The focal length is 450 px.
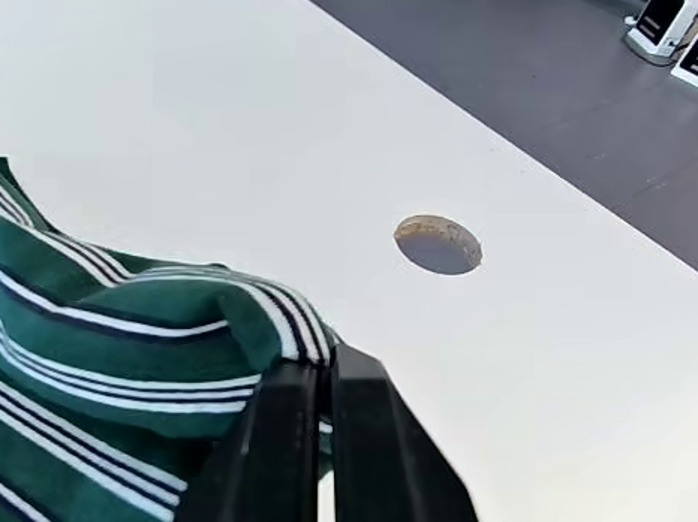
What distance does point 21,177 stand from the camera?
24.5 cm

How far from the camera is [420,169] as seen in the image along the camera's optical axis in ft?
1.03

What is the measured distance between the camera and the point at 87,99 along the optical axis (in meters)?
0.31

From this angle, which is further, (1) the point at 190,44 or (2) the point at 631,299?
(1) the point at 190,44

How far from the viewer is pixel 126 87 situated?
0.33m

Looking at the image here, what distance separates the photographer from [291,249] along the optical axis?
0.25 metres

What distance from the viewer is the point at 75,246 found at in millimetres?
186

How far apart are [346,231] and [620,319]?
15.9cm

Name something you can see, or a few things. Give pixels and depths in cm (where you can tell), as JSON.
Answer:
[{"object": "striped hem", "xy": [92, 349]}, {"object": "table", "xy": [584, 365], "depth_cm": 22.6}]

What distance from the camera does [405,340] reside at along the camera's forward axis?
22.1 cm

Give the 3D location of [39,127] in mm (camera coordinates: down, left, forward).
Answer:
(-80, 187, 281)

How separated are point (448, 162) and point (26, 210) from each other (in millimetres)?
253

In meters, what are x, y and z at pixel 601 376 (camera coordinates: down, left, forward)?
(0.057, -0.125, 0.223)

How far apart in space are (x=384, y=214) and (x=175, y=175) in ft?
0.41

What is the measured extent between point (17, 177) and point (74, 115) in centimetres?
6.9

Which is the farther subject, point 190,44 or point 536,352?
point 190,44

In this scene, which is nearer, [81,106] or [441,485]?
[441,485]

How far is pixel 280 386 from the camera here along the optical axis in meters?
0.07
